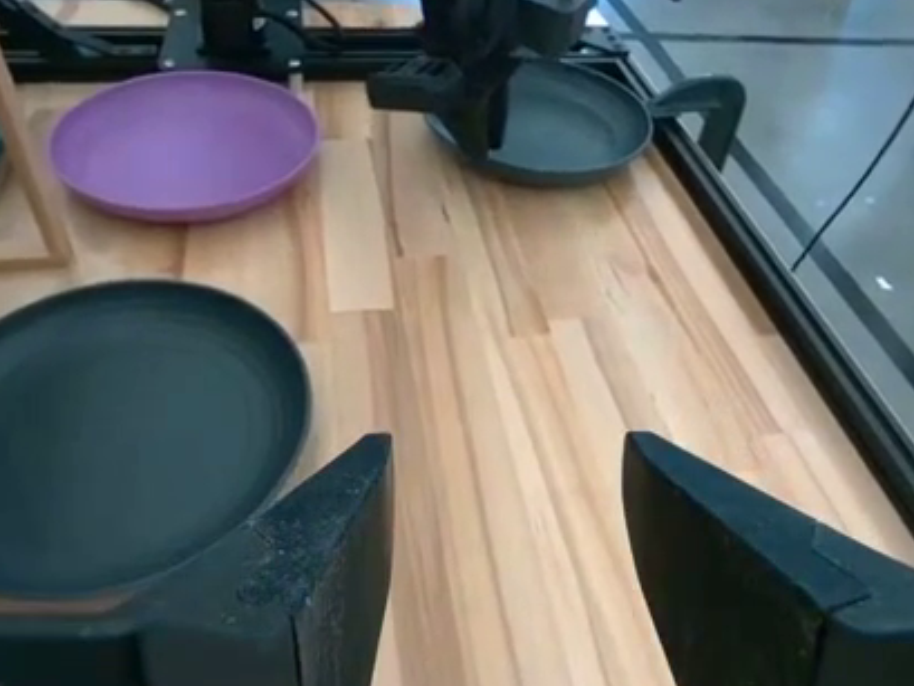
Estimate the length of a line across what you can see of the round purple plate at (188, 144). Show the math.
Physical size ≈ 19.3 cm
Edge pixels: (50, 147), (316, 147)
Size in the image = 316 - 50 = 266 px
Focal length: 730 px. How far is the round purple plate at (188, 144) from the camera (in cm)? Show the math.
Depth = focal length * physical size / size in the image = 730 * 19.3 / 266 = 53.0 cm
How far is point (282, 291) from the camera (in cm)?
47.3
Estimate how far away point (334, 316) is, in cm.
46.2
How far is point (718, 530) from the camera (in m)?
0.08
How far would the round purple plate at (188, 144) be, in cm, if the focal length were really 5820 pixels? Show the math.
Depth = focal length * physical size / size in the image = 5820 * 19.3 / 266 = 422.3 cm
